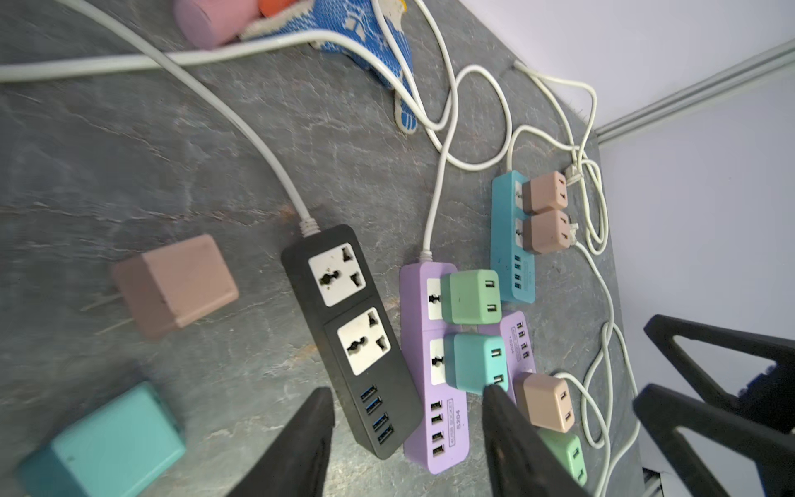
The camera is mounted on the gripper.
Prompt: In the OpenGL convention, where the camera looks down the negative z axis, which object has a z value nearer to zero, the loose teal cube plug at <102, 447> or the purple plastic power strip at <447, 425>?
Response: the loose teal cube plug

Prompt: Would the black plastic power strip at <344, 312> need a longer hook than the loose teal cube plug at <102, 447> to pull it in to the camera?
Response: yes

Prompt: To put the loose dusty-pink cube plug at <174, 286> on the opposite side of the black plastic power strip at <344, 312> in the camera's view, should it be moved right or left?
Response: right

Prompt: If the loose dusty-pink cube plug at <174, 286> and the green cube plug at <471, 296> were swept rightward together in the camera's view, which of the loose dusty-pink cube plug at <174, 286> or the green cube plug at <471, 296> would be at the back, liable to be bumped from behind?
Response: the loose dusty-pink cube plug

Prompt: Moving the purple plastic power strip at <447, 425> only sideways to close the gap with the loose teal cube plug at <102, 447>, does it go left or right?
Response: left

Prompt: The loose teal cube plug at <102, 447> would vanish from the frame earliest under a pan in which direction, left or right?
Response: right

